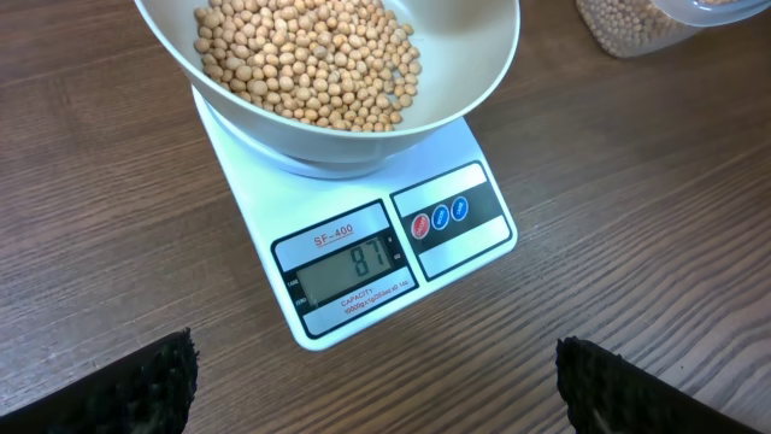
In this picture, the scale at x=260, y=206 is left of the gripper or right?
left

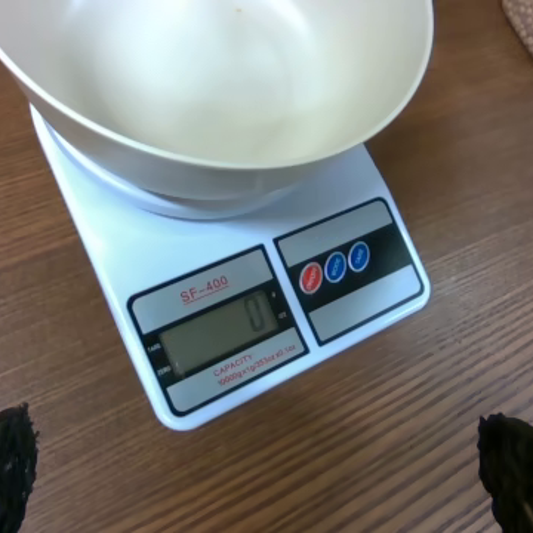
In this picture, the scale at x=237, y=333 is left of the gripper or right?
left

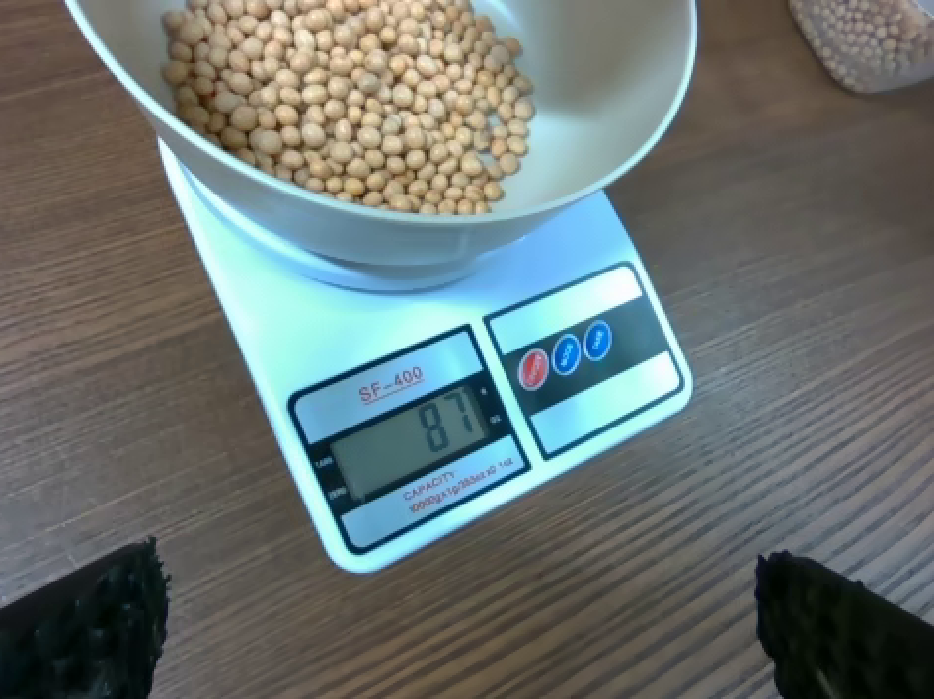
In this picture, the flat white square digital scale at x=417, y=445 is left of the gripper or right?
left

